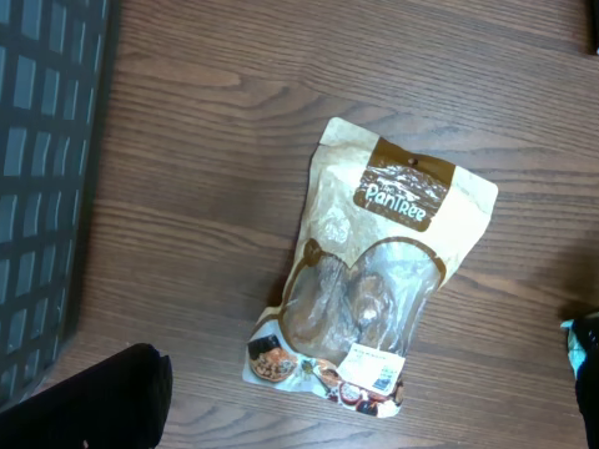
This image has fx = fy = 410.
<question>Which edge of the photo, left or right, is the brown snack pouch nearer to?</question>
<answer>Right.</answer>
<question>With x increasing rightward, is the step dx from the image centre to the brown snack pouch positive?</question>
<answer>Yes.</answer>
